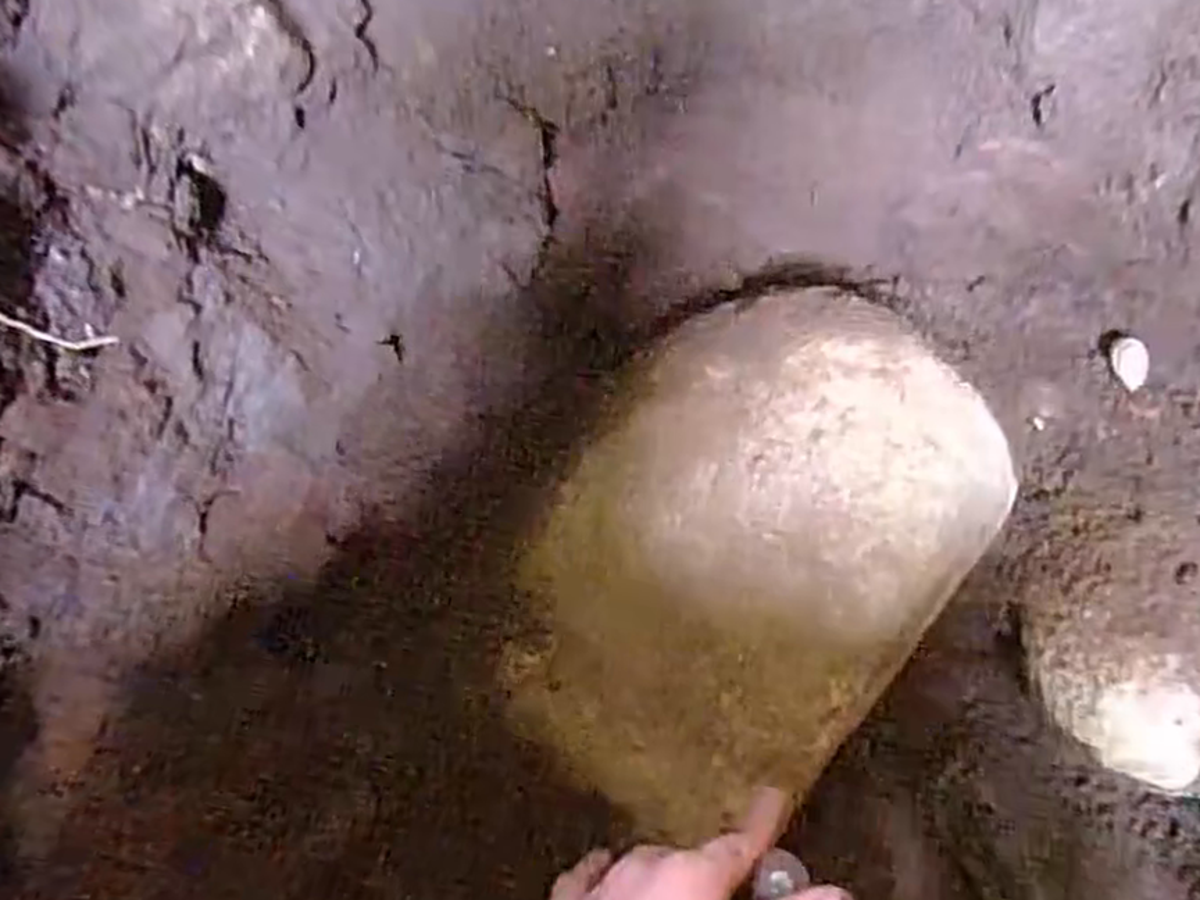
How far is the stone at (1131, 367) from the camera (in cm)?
58.5
